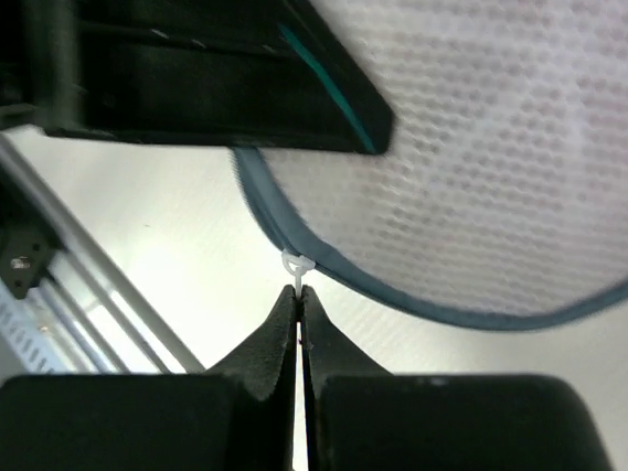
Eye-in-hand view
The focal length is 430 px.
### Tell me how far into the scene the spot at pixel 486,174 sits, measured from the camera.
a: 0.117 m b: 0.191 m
a

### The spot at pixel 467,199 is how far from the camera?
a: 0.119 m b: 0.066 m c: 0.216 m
a

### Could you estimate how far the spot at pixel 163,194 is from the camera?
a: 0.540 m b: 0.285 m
b

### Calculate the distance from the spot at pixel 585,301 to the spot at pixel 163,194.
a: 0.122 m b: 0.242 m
b

